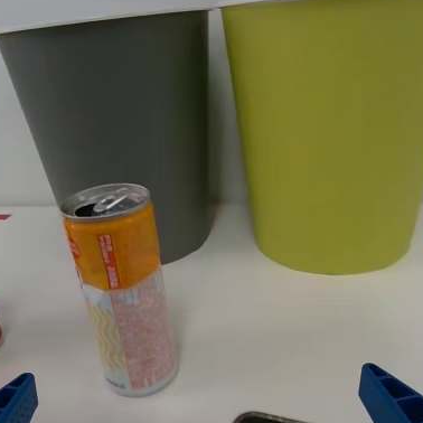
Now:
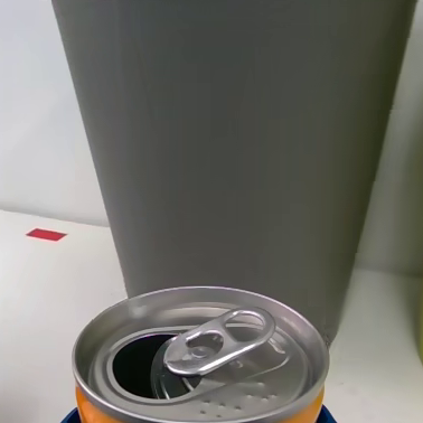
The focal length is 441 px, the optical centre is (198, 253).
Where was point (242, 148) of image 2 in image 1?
[118, 121]
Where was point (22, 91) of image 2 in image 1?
out of view
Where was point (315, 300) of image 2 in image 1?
[181, 211]
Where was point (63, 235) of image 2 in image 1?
[8, 215]
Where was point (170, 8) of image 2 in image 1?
[70, 52]
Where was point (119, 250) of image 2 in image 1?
[57, 199]
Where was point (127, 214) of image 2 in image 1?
[59, 170]
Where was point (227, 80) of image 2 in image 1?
[104, 85]
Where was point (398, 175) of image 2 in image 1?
[235, 138]
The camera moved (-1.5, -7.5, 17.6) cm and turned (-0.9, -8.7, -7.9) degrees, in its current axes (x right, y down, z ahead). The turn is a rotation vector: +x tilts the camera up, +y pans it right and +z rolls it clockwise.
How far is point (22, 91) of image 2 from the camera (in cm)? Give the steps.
Match in image 1: out of view, so can't triangulate
Depth by eye ≈ 45.9 cm
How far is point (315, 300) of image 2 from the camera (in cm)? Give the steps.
Match in image 1: (181, 211)
Lens distortion: small
With the camera's turn undone = (181, 211) rotated by (0.9, 8.7, 7.9) degrees = (254, 206)
Shift in y = 206 - 300 = -94 px
Pixels from centre = 206 - 253 = -47 px
Depth = (focal length · move down - pixels from centre · move ahead) / shift = (441 · (-7.5) - (-47) · 17.6) / (-94) = (-3307.5 - (-827.2)) / (-94) = -2480.3 / (-94) = 26.4 cm
